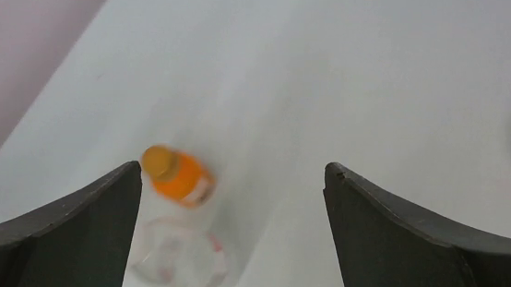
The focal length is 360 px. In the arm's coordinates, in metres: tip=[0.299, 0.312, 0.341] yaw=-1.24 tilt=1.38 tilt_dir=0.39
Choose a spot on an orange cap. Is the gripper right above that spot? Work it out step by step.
Orange cap: pixel (160, 159)
Spot straight below the gripper: (313, 264)
Error right in the picture: about -0.146 m
Error up in the picture: about 0.102 m
Picture right, in the arm's axes = (cos(yaw), sin(yaw)) = (cos(-1.24), sin(-1.24)) = (0.325, -0.946)
Picture up, in the arm's axes = (-sin(yaw), cos(yaw)) = (0.946, 0.325)
Move = error right * picture right + error up * picture up = -0.146 * (0.325, -0.946) + 0.102 * (0.946, 0.325) = (0.049, 0.171) m
New position = tip + move = (0.299, 0.312) + (0.049, 0.171) = (0.348, 0.483) m
Length of the move = sqrt(0.049^2 + 0.171^2) = 0.178 m
Lined up (within 0.02 m)? 0.178 >= 0.02, so no
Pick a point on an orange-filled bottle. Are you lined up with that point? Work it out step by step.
Orange-filled bottle: pixel (178, 176)
Spot straight below the gripper: (313, 264)
Error right in the picture: about -0.135 m
Error up in the picture: about 0.090 m
Picture right, in the arm's axes = (cos(yaw), sin(yaw)) = (cos(-1.24), sin(-1.24)) = (0.325, -0.946)
Picture up, in the arm's axes = (-sin(yaw), cos(yaw)) = (0.946, 0.325)
Move = error right * picture right + error up * picture up = -0.135 * (0.325, -0.946) + 0.090 * (0.946, 0.325) = (0.041, 0.157) m
New position = tip + move = (0.299, 0.312) + (0.041, 0.157) = (0.340, 0.469) m
Length of the move = sqrt(0.041^2 + 0.157^2) = 0.162 m
Lined up (within 0.02 m)? 0.162 >= 0.02, so no
